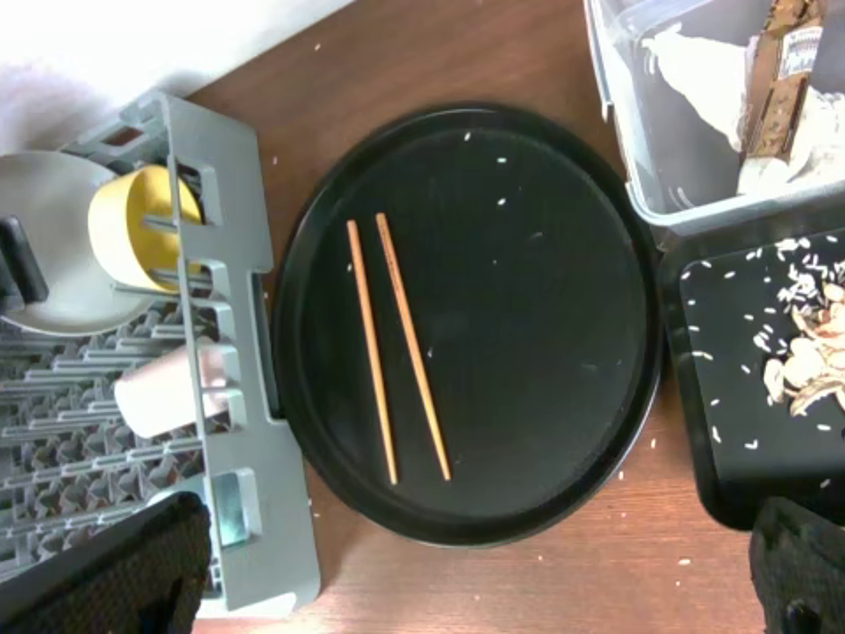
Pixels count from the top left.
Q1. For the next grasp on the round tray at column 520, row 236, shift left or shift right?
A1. Right

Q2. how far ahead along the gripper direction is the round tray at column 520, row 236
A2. About 37.4 centimetres

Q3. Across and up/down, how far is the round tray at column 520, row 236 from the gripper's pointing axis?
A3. Right by 3.2 centimetres, then down by 6.2 centimetres

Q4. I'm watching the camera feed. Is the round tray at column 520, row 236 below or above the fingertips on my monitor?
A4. Above

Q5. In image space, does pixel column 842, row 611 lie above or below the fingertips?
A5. Below

